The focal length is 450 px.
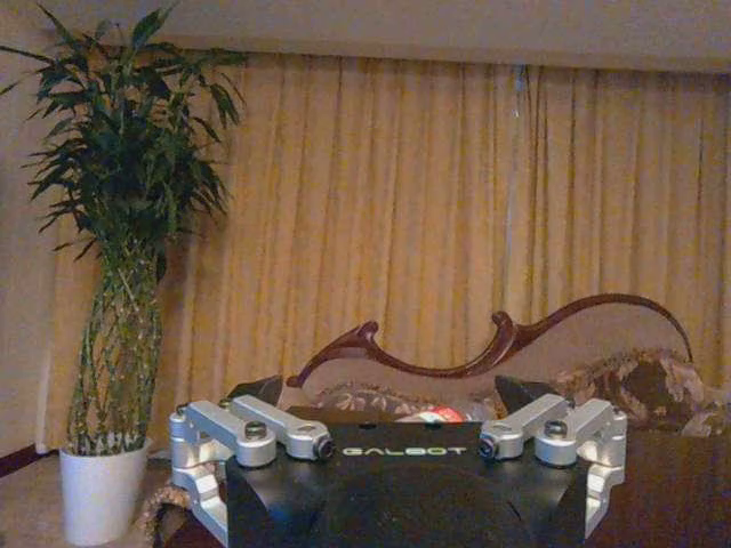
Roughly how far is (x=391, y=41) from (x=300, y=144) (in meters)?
0.709

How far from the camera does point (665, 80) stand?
8.147 ft

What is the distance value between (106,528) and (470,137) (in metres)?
2.466

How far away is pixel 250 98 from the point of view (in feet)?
8.288

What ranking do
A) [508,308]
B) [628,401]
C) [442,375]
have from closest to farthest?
[628,401]
[442,375]
[508,308]

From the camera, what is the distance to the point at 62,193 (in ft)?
8.022

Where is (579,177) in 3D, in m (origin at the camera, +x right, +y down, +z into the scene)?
(1.172, -0.562, 2.469)

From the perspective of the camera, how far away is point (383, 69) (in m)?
2.513

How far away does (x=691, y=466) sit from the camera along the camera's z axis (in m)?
0.579

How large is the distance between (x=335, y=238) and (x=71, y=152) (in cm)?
125.6

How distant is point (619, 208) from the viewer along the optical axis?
2457mm

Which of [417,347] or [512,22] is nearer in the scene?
[512,22]

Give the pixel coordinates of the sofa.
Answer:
(501, 372)

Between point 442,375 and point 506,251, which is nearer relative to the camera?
point 442,375

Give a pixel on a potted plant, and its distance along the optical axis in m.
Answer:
[104, 307], 1.807 m

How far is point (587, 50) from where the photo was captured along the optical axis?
7.268 ft

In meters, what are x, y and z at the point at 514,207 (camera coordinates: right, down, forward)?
(0.802, -0.393, 2.447)

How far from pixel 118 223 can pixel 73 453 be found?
92.3 centimetres

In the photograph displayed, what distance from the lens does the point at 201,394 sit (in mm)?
2417
